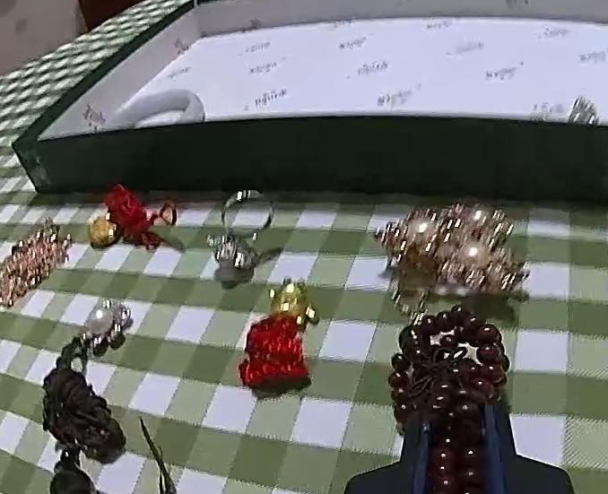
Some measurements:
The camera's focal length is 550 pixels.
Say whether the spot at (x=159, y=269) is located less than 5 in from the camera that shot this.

no

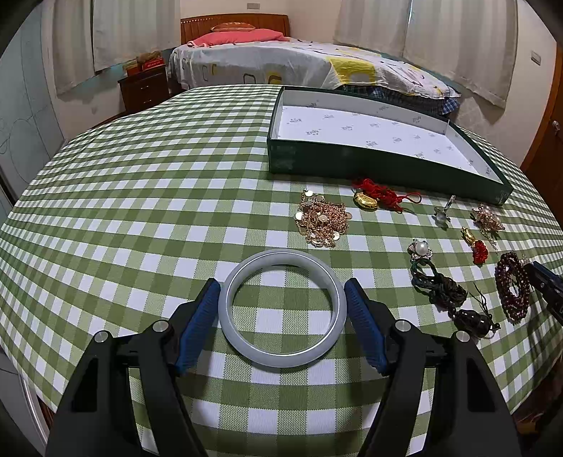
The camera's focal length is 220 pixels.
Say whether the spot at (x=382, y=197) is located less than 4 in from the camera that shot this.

no

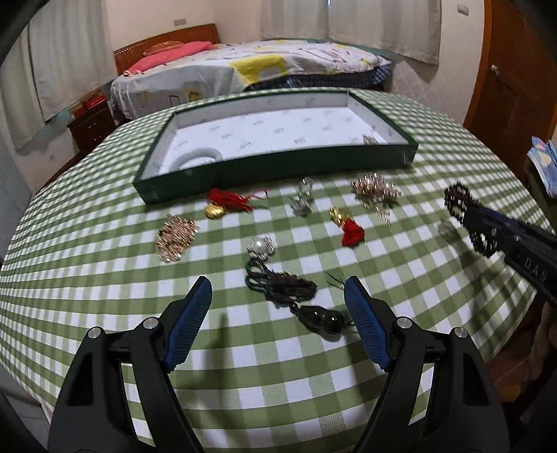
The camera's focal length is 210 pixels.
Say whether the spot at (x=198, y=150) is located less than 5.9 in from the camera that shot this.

no

